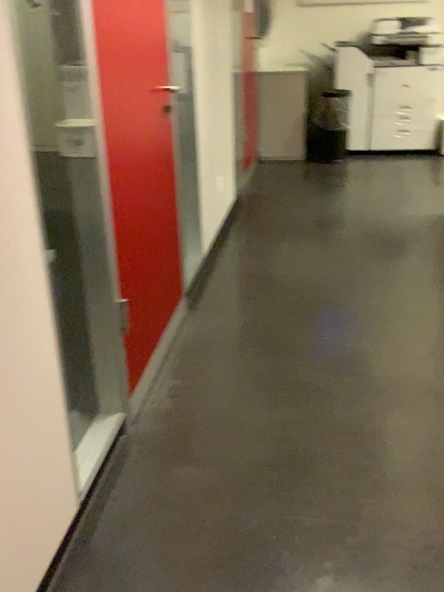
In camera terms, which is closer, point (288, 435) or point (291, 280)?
point (288, 435)

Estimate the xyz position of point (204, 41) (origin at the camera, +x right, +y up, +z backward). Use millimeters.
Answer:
(-101, 1487, -3996)

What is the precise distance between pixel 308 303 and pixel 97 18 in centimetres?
173

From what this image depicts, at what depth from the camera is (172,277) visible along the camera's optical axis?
3212 mm

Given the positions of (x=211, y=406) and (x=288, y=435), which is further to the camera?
(x=211, y=406)

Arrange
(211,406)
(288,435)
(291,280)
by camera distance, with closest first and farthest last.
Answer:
(288,435) < (211,406) < (291,280)

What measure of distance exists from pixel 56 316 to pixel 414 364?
1.43 metres

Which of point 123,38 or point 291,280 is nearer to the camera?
point 123,38

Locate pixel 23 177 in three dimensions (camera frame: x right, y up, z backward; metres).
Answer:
(-0.47, 0.28, -1.61)

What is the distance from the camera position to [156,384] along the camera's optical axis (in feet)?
8.82

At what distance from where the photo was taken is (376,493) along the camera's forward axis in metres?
2.05

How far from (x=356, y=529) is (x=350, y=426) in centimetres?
51

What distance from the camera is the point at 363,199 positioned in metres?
4.92

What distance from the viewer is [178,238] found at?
3342 millimetres

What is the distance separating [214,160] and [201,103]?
47 cm

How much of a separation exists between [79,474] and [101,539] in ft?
0.81

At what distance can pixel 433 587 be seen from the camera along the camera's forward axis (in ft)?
5.65

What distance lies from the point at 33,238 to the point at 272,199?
3460 mm

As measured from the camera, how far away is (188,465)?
2.22 metres

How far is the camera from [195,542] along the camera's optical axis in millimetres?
1892

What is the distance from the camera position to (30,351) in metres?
1.64

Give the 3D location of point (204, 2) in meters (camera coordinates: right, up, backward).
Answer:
(-0.10, 1.71, -3.98)

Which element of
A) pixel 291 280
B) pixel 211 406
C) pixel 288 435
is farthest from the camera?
pixel 291 280
